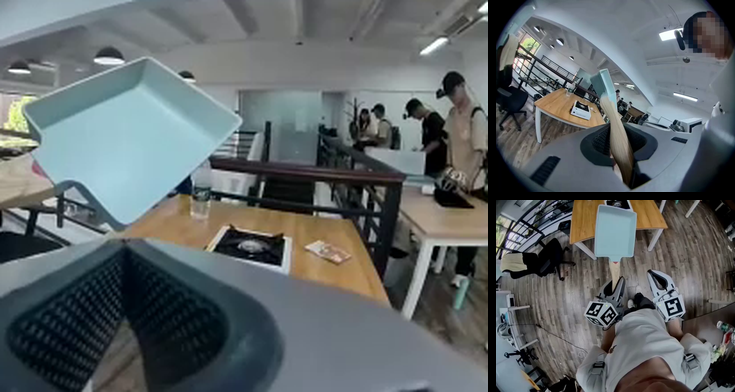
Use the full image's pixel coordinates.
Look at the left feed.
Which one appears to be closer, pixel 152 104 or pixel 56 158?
pixel 56 158

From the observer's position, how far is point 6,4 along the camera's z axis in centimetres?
169.6

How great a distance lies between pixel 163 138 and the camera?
293mm

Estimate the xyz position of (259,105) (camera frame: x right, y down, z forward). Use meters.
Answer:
(0.505, -2.405, 7.409)

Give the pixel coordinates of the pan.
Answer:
[129, 127]

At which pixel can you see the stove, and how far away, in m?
(252,246), 0.941 m

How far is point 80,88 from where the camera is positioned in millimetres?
237

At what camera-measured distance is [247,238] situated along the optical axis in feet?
3.303

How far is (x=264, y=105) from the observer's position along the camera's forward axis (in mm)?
7409

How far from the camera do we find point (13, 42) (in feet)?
6.220

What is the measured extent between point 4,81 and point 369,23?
7947 mm

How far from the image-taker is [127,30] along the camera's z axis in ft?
15.902

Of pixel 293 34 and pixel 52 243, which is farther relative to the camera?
pixel 293 34

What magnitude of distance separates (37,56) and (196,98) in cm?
671.7

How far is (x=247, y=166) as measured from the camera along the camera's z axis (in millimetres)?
1680

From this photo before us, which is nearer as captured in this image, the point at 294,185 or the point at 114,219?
the point at 114,219

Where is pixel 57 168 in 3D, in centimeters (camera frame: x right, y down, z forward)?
(-14.4, -1.4, 18.0)

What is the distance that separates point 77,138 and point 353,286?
3.014 feet

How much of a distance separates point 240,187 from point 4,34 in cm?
446.8
